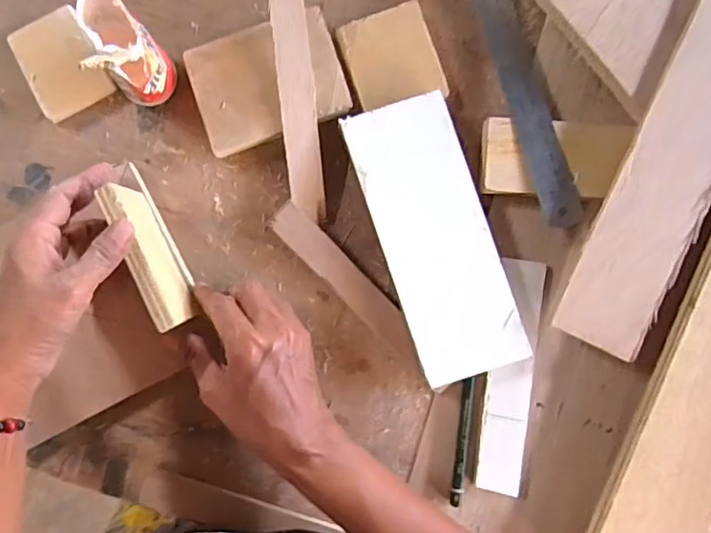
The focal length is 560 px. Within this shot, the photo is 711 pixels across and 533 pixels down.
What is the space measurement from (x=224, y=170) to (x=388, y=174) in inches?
4.66

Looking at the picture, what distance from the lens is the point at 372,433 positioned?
39.8 centimetres

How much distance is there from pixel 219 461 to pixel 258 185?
7.77 inches

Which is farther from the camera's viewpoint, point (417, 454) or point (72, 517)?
point (72, 517)

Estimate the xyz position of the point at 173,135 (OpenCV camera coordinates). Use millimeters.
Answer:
(-133, -95, 397)

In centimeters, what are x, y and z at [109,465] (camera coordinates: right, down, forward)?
(-17.4, 14.1, 38.3)

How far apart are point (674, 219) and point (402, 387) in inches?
8.21

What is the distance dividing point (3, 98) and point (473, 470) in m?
0.426

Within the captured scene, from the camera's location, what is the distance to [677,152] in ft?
1.271

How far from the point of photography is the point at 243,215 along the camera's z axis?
39.8 centimetres

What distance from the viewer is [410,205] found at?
38.0 cm

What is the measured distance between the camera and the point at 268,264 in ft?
1.305

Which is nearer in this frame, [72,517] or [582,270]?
[582,270]

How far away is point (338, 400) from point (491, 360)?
0.108 m

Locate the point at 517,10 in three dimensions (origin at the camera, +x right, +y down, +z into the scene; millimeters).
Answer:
(116, -186, 420)

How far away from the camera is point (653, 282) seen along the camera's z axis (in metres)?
0.384

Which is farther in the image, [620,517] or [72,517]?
[72,517]

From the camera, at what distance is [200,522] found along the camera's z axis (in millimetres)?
385

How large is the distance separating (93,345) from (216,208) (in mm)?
129

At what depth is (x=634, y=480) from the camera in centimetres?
38.1

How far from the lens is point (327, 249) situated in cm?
38.9
